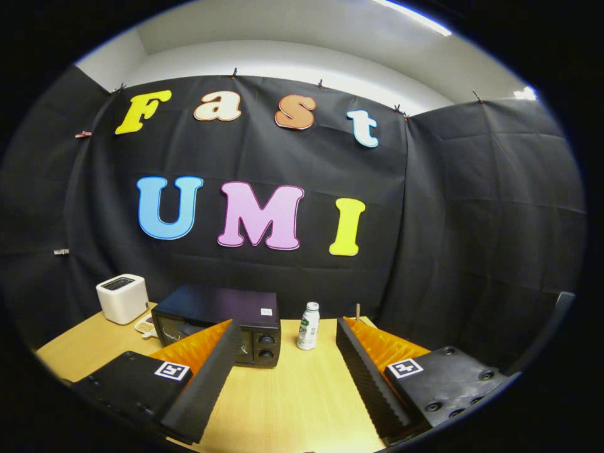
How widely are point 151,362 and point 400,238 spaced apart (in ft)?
3.97

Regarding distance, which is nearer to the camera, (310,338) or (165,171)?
(310,338)

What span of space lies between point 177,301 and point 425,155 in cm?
146.3

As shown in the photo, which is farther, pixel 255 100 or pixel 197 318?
pixel 255 100

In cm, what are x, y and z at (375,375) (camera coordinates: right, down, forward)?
(3.6, 7.9, 6.7)

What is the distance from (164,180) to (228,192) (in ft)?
1.05

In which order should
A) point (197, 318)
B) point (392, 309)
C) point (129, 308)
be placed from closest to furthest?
point (197, 318) → point (129, 308) → point (392, 309)

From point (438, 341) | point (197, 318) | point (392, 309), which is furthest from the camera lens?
point (392, 309)

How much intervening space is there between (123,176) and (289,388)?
1.19 m

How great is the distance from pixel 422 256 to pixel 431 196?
0.39 meters

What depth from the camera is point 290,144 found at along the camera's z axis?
937mm

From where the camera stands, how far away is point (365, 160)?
3.464 ft

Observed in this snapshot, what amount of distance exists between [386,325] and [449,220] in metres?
0.79

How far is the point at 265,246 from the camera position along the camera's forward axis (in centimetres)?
90.4

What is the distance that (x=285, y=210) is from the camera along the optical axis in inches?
36.58

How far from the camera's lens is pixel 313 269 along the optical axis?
966mm

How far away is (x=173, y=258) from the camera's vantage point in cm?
78.7

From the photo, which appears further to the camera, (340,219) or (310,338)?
(340,219)

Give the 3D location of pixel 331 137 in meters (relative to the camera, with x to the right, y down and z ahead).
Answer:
(0.160, -0.544, 0.999)

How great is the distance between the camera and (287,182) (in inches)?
36.72

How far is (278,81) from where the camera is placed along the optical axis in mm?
909

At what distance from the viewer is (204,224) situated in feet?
2.73

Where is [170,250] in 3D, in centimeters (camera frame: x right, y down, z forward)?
(-58.8, 11.9, 78.4)
